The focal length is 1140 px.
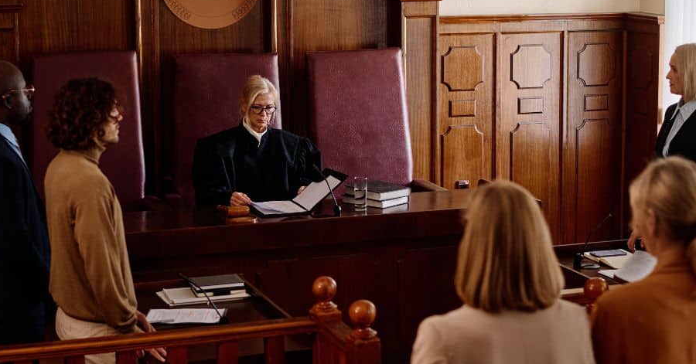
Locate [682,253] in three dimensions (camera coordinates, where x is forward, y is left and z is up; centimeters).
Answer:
(237, -70, -15)

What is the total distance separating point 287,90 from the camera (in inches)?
261

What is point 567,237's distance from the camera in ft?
25.7

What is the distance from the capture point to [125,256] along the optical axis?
348 cm

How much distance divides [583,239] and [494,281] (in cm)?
590

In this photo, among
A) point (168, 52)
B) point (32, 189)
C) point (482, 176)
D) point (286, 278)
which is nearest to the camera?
point (32, 189)

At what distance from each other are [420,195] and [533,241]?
11.9 ft

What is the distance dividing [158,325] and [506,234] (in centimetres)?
184

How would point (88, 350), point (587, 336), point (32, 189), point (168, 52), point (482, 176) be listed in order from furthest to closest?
point (482, 176) > point (168, 52) > point (32, 189) > point (88, 350) > point (587, 336)

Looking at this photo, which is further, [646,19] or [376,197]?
[646,19]

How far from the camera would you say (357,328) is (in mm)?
3096

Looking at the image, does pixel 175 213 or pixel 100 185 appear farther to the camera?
pixel 175 213

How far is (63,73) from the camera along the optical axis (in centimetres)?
599

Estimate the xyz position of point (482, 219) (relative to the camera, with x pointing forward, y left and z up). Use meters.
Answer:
(2.18, -0.26, -0.07)

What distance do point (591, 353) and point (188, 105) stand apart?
4.21 m

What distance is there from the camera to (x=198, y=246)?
5022mm

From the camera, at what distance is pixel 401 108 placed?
660cm

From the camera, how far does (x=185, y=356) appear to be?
3.16 metres

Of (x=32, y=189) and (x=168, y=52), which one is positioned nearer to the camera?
(x=32, y=189)

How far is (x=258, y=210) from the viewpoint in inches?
207

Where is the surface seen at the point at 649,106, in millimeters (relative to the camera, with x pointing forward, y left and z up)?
(7507, -2004, 503)

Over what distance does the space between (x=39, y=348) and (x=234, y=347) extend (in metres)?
0.53

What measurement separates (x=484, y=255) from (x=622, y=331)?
41 cm
